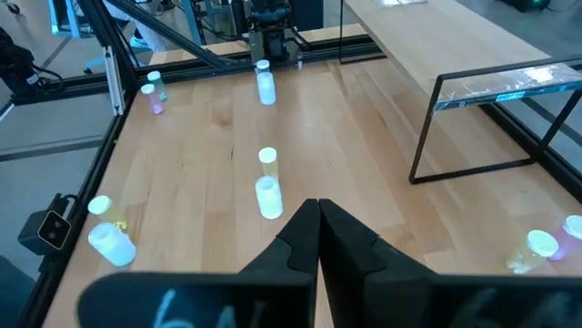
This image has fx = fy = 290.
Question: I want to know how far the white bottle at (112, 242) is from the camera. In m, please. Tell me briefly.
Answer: Approximately 0.360 meters.

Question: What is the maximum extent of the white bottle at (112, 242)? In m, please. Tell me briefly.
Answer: Approximately 0.067 meters.

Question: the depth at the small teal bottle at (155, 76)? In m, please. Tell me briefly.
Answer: Somewhere near 0.638 meters.

